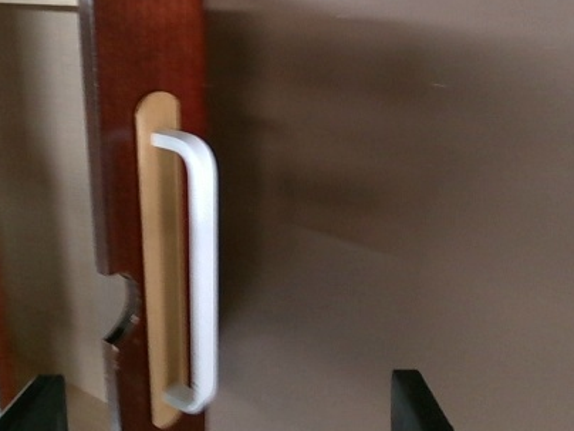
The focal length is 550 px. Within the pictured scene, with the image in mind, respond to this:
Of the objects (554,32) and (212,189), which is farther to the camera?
(554,32)

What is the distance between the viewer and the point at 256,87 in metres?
0.422

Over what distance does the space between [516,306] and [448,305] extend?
0.149ft

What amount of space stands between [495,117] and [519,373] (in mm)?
175

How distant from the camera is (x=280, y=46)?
398 mm

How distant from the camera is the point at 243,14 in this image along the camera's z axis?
16.01 inches

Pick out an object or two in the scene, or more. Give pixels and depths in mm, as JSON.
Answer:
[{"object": "white bar handle", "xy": [201, 270], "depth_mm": 304}, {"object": "oblong pale wood strip", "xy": [158, 256], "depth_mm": 303}]

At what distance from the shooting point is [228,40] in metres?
0.421

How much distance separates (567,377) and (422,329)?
0.314 feet

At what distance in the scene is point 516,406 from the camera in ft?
1.295

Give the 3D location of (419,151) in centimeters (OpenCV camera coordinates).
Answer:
(8.8, -4.3, 37.0)

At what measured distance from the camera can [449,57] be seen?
1.112 feet

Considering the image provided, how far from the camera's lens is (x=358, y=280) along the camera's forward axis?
1.415 feet

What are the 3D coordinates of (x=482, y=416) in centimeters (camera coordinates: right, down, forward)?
(14.0, 14.4, 41.2)

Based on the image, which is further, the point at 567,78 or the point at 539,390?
the point at 539,390

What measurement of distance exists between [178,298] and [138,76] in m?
0.133

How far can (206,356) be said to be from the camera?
32.5 cm

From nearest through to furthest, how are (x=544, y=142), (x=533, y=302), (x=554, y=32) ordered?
(x=554, y=32) < (x=544, y=142) < (x=533, y=302)
